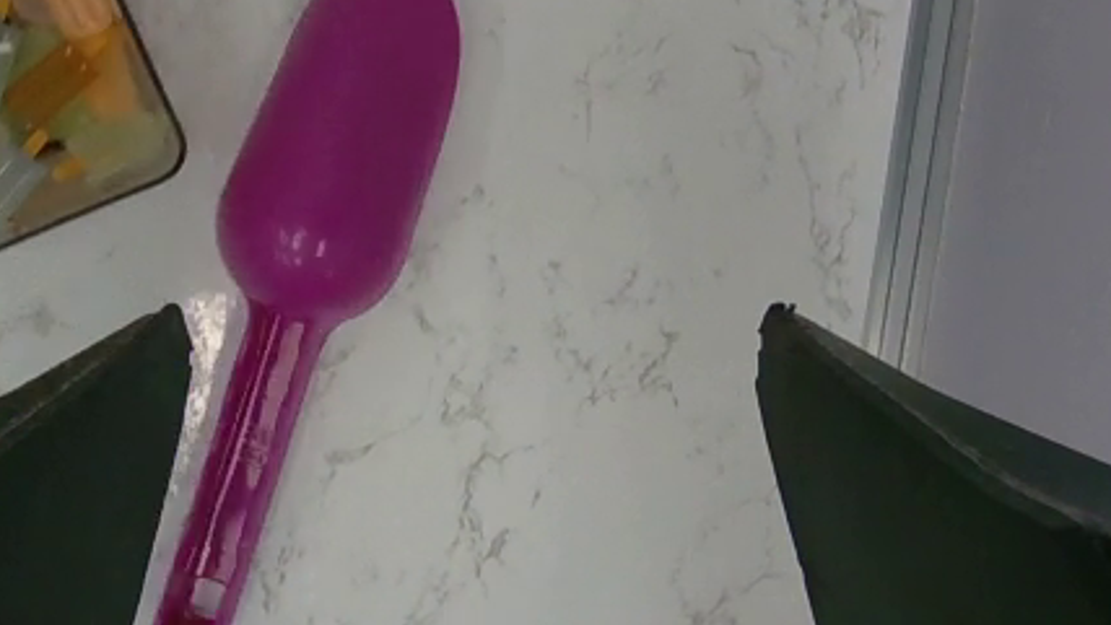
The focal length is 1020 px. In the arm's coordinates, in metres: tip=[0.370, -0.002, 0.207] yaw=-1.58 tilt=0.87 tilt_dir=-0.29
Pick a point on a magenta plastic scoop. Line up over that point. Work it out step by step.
Magenta plastic scoop: at (325, 188)
Going straight down, the gripper lands at: (318, 256)
Offset right in the image ≈ 0.003 m
Offset up in the image ≈ 0.018 m
Image right, in the arm's axes = (cos(yaw), sin(yaw)) = (cos(-1.58), sin(-1.58)) = (-0.009, -1.000)
Image up, in the arm's axes = (-sin(yaw), cos(yaw)) = (1.000, -0.009)
Move = offset right × image right + offset up × image up = 0.003 × (-0.009, -1.000) + 0.018 × (1.000, -0.009) = (0.018, -0.003) m
New position = tip + move = (0.370, -0.002) + (0.018, -0.003) = (0.388, -0.005) m
Distance to move = √(0.018² + (-0.003)²) = 0.018 m
Already lined up (within 0.02 m)? 0.018 < 0.02, so yes
